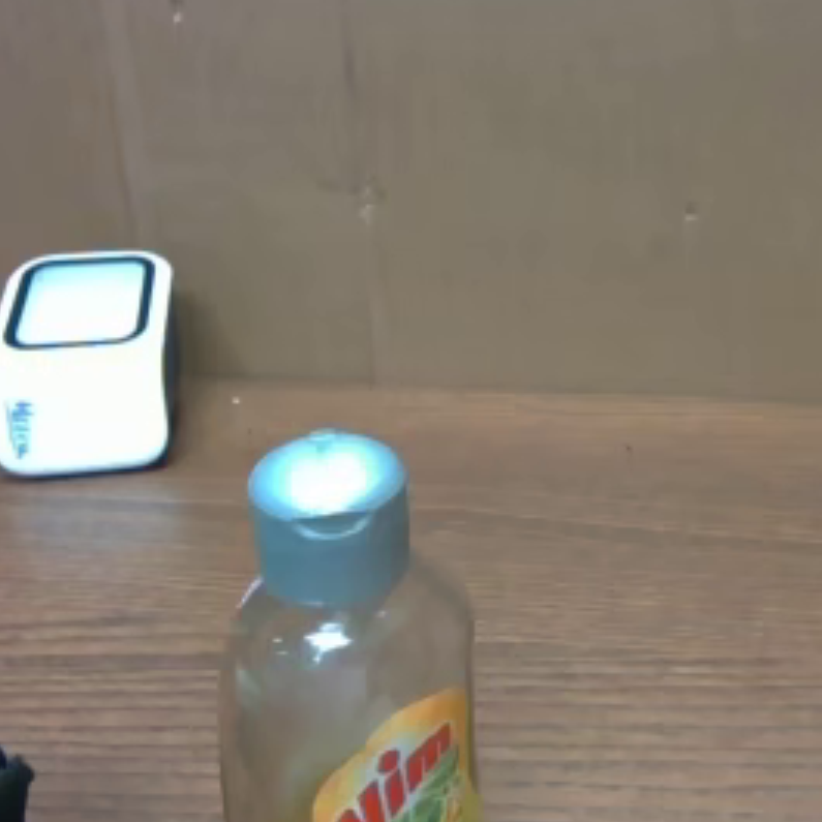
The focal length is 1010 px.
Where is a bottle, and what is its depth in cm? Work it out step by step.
Pixel: (348, 680)
Endpoints: (222, 720), (469, 708)
Size in pixels = sqrt((469 - 222)^2 + (720 - 708)^2) = 247 px
True size ≈ 5.3 cm
Distance = focal length * true size / size in pixels = 1010 * 5.3 / 247 = 21.7 cm
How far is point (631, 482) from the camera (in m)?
0.53
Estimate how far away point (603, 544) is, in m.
0.48
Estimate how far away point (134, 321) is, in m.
0.54
